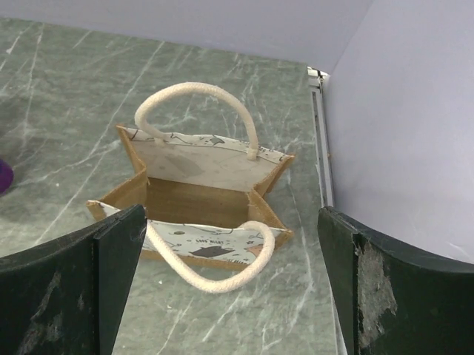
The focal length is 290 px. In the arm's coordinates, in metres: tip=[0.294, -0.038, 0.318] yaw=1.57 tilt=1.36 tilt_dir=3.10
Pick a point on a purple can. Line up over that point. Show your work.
Purple can: pixel (5, 170)
Going straight down, the gripper lands at: (207, 282)
Error right in the picture ≈ -0.303 m
Error up in the picture ≈ 0.144 m
Picture right, in the arm's axes = (cos(yaw), sin(yaw)) = (cos(1.57), sin(1.57)) = (0.001, 1.000)
Picture up, in the arm's axes = (-sin(yaw), cos(yaw)) = (-1.000, 0.001)
Move = error right × picture right + error up × picture up = -0.303 × (0.001, 1.000) + 0.144 × (-1.000, 0.001) = (-0.144, -0.303) m
Goal = tip + move = (0.294, -0.038) + (-0.144, -0.303) = (0.150, -0.341) m
Length of the move = √((-0.144)² + (-0.303)²) = 0.335 m
Lined up before the move (within 0.02 m)? 0.335 ≥ 0.02, so no
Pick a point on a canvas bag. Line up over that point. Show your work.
Canvas bag: pixel (201, 186)
Going straight down, the gripper lands at: (207, 282)
Error right in the picture ≈ -0.017 m
Error up in the picture ≈ 0.153 m
Picture right, in the arm's axes = (cos(yaw), sin(yaw)) = (cos(1.57), sin(1.57)) = (0.001, 1.000)
Picture up, in the arm's axes = (-sin(yaw), cos(yaw)) = (-1.000, 0.001)
Move = error right × picture right + error up × picture up = -0.017 × (0.001, 1.000) + 0.153 × (-1.000, 0.001) = (-0.153, -0.017) m
Goal = tip + move = (0.294, -0.038) + (-0.153, -0.017) = (0.141, -0.055) m
Length of the move = √((-0.153)² + (-0.017)²) = 0.154 m
Lined up before the move (within 0.02 m)? 0.154 ≥ 0.02, so no
